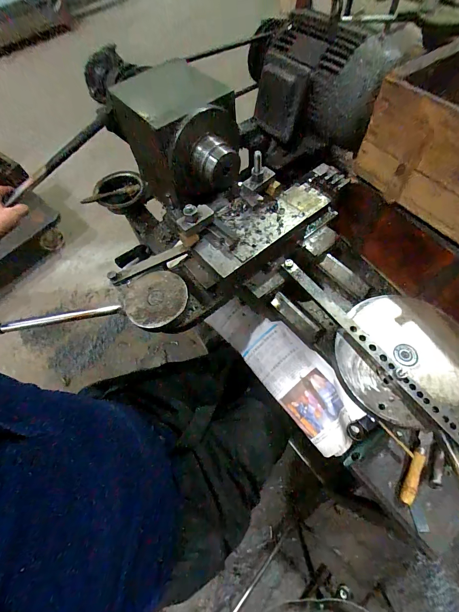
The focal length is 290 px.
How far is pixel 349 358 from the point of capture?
40.7 cm

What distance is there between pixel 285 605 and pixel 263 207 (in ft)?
2.017

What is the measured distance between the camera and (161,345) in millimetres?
1444

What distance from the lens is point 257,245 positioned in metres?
0.441

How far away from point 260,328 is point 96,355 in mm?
1180

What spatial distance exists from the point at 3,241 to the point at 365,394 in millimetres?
2009

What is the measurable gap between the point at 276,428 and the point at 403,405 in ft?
0.737

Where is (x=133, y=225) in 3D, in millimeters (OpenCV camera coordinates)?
(-265, -221, 786)

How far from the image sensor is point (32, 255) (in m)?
1.637

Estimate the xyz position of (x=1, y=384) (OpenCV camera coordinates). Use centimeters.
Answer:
(-35.4, 12.2, 44.3)

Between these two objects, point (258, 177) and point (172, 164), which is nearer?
point (258, 177)

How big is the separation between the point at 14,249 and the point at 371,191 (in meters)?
1.851

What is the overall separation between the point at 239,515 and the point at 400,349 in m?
0.351

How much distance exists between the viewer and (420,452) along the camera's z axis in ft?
1.476

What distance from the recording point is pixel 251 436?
1.661 feet

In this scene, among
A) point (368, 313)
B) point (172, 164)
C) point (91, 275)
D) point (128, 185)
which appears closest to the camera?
point (368, 313)

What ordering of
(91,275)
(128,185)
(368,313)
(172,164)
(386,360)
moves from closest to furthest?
(386,360) → (368,313) → (172,164) → (128,185) → (91,275)

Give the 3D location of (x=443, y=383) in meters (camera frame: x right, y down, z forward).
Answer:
(0.291, 0.105, 0.387)

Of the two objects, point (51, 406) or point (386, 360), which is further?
point (51, 406)

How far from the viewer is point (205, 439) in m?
0.492

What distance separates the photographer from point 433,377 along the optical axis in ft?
1.284

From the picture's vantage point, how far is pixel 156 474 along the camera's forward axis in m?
0.457

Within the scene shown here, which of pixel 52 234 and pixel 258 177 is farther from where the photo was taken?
pixel 52 234
